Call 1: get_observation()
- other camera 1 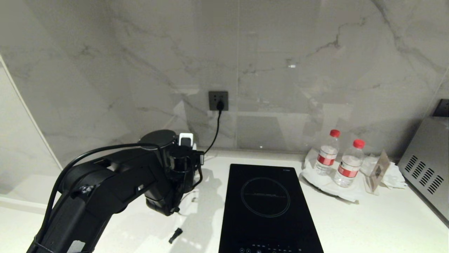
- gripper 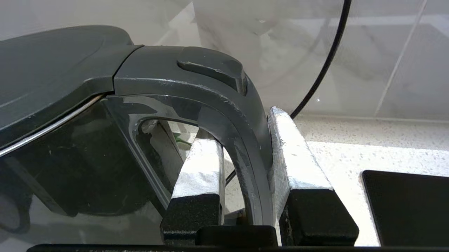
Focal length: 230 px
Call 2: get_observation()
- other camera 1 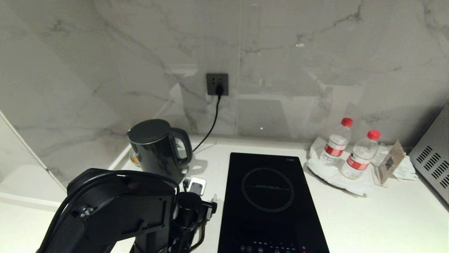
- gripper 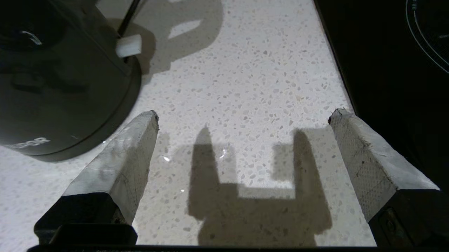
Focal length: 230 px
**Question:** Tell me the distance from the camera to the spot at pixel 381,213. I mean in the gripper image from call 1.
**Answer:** 27.4 centimetres

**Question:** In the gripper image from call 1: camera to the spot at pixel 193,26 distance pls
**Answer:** 28.1 centimetres

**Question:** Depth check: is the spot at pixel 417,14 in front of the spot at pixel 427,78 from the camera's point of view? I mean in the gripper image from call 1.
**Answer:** yes

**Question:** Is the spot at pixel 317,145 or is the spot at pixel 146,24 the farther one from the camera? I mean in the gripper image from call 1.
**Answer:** the spot at pixel 317,145

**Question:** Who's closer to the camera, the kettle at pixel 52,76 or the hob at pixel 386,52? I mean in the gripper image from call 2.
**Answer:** the kettle

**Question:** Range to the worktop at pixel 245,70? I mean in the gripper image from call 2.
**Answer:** 20.5 centimetres

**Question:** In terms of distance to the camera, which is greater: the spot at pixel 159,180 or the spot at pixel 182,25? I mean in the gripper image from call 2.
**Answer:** the spot at pixel 182,25

